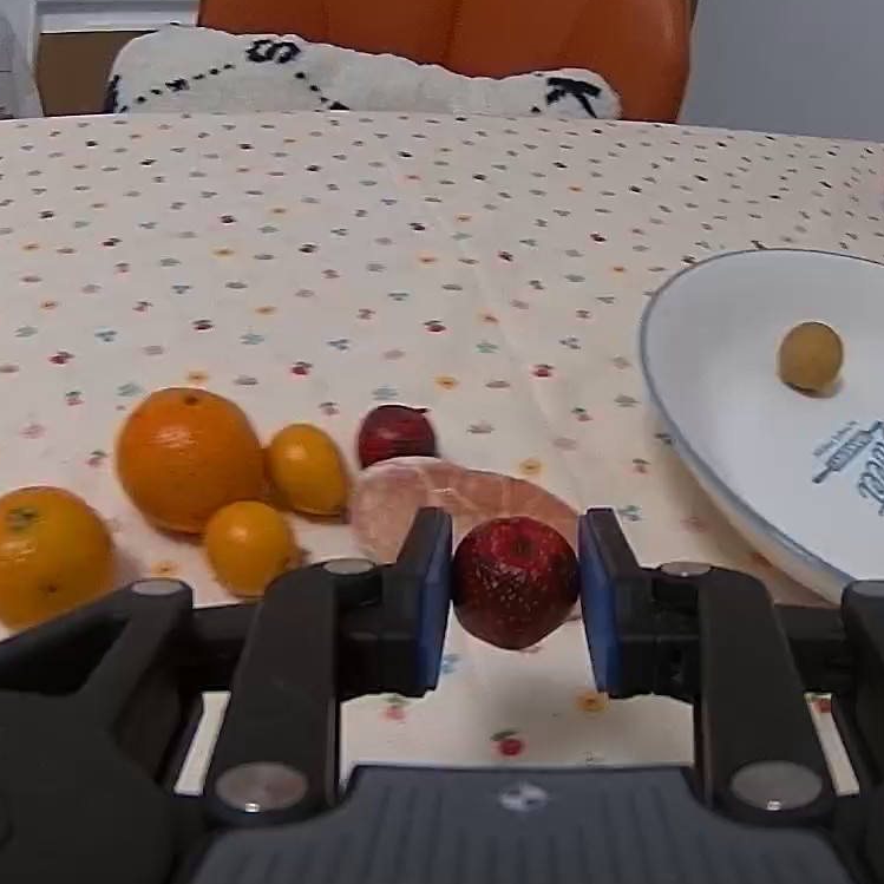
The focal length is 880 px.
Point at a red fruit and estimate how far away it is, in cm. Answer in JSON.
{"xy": [512, 568], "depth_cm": 13.5}
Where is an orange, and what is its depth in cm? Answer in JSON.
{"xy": [190, 457], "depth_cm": 22.0}
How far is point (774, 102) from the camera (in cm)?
160.7
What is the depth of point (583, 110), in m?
0.74
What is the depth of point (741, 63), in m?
1.71
